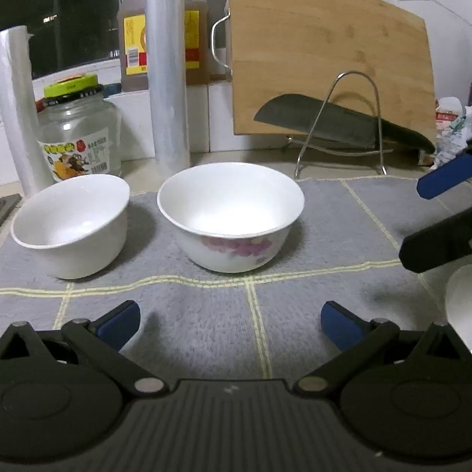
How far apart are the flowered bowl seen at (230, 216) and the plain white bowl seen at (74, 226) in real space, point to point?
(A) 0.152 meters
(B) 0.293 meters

A

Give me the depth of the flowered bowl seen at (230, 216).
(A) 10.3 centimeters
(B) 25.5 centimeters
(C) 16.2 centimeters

B

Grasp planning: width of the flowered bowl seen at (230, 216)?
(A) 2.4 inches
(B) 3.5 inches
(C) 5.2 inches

B

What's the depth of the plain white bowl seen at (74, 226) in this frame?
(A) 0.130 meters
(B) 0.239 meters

B

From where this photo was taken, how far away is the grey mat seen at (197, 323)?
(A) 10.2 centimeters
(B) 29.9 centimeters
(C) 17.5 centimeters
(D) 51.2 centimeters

C

